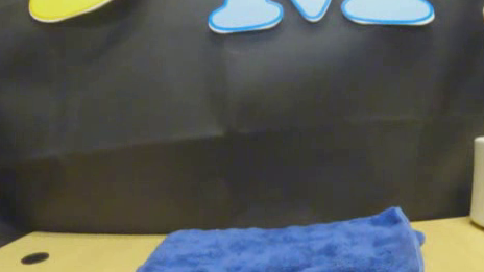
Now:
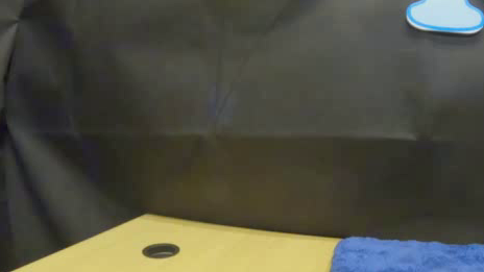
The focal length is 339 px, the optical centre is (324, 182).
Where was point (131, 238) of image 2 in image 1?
[15, 251]
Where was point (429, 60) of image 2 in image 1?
[232, 60]
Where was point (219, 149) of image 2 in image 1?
[73, 166]
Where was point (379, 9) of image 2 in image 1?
[190, 20]
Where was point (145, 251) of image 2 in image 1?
[23, 260]
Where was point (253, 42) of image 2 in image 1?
[88, 67]
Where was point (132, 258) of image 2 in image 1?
[12, 267]
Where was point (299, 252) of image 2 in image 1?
[140, 250]
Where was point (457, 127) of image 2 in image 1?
[262, 118]
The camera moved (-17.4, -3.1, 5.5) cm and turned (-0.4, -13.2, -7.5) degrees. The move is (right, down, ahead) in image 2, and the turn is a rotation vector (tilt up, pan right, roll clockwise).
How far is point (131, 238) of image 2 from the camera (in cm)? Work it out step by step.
Same point in image 1: (15, 251)
Lens distortion: too large to triangulate
Depth ≈ 53.9 cm
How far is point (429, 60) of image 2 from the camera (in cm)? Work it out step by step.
Same point in image 1: (232, 60)
Lens distortion: too large to triangulate
Depth ≈ 50.0 cm
